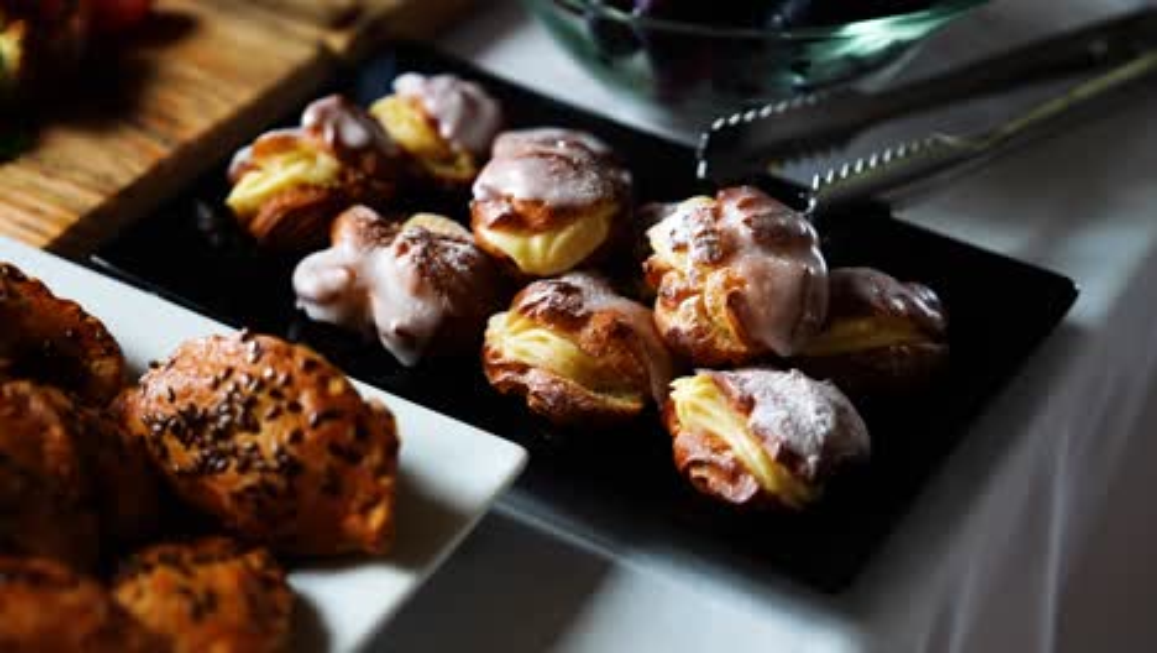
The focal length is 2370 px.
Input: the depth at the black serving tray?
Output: approximately 77.1 centimeters
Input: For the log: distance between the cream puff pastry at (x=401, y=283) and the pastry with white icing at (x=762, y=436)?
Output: approximately 14.6 centimeters
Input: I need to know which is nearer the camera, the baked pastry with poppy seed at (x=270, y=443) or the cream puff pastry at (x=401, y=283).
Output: the baked pastry with poppy seed
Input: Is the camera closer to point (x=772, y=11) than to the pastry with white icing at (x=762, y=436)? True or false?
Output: false
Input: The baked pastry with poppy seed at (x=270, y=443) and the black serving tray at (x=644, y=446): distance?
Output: approximately 14.2 centimeters
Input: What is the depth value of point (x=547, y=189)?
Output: approximately 81.6 centimeters
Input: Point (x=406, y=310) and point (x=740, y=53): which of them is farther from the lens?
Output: point (x=740, y=53)
